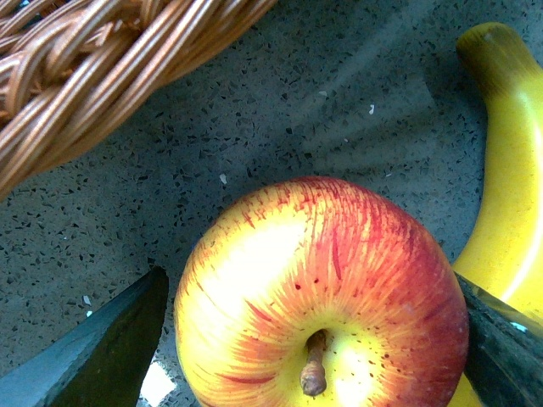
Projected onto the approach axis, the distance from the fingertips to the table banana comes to 1.0 cm.
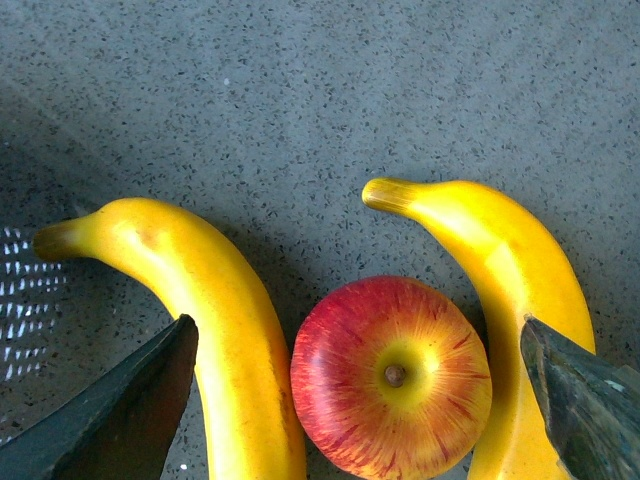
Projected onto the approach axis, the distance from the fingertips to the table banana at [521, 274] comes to 6.1 cm.
